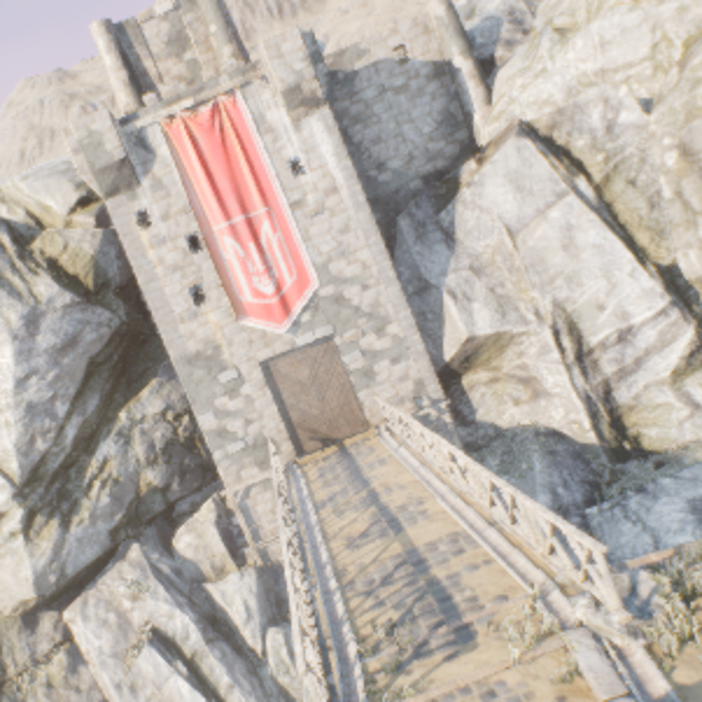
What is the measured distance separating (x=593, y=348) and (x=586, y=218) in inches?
183

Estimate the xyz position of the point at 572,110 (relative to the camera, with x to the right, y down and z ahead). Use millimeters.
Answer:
(8078, -8998, 29534)

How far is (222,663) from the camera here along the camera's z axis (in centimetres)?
2580

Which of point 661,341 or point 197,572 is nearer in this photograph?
point 661,341

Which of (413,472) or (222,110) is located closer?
(413,472)

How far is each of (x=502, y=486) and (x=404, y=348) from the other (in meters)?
15.0

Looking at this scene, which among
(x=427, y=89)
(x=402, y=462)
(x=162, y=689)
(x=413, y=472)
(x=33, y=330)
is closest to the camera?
(x=413, y=472)

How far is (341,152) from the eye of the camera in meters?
28.0

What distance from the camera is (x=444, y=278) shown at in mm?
29822

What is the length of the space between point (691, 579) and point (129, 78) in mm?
28898

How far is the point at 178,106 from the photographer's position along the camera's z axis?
27006 millimetres

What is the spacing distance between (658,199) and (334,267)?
11.4m

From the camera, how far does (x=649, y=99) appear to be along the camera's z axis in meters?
28.3

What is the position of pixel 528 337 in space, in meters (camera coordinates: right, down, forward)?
(6.27, -0.50, 28.34)

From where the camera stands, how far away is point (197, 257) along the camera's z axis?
27507mm

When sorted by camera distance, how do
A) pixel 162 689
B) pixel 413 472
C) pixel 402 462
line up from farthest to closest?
1. pixel 162 689
2. pixel 402 462
3. pixel 413 472

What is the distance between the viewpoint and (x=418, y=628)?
12.5 m

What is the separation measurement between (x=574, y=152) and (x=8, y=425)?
2339 centimetres

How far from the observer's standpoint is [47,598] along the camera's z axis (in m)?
26.8

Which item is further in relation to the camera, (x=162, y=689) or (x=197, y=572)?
(x=197, y=572)

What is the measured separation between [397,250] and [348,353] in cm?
552

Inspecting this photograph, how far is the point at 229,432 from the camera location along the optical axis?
2802 centimetres

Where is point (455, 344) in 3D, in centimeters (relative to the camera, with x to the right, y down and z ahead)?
(378, -26, 2898)
